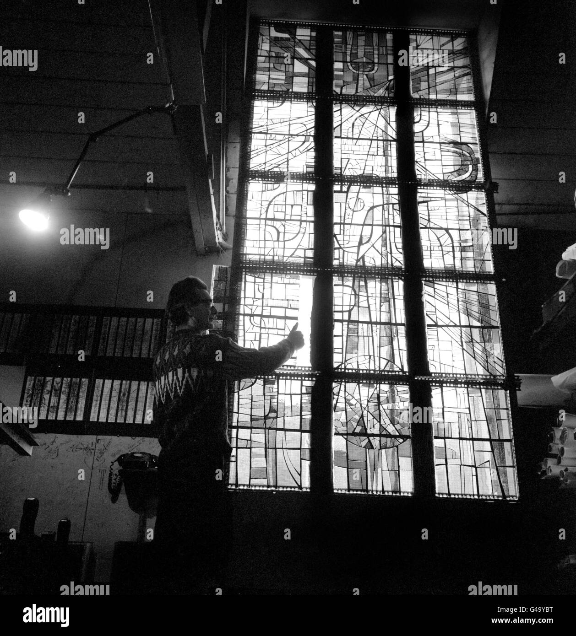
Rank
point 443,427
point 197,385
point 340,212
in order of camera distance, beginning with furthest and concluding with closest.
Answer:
point 340,212 → point 443,427 → point 197,385

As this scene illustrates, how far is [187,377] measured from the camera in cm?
239

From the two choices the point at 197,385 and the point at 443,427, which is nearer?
the point at 197,385

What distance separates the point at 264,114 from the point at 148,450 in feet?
9.28

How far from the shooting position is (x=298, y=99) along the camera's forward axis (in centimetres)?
478

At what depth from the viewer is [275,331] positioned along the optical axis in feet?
12.6

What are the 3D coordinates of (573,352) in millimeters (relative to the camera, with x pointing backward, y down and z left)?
(-3816, 226, -1895)

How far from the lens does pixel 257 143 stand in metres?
4.59

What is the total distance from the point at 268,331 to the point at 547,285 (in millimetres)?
2144

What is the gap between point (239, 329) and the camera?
3822 millimetres

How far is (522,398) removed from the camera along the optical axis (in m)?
3.82

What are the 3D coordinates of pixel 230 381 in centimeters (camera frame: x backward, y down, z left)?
(-368, 41, 36)

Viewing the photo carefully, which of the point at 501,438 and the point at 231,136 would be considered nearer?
the point at 501,438

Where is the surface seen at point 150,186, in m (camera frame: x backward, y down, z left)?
(-4.43, -1.01, 1.06)

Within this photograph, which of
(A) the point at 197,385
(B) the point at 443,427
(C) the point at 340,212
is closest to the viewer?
(A) the point at 197,385

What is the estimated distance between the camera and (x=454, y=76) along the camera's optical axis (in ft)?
16.4

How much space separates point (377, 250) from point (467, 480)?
1686mm

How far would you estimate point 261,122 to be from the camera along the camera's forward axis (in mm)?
4711

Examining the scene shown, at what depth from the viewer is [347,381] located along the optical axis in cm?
374

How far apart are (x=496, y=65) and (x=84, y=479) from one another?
4.42m

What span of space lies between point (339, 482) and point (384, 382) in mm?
715

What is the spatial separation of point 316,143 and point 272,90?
632mm
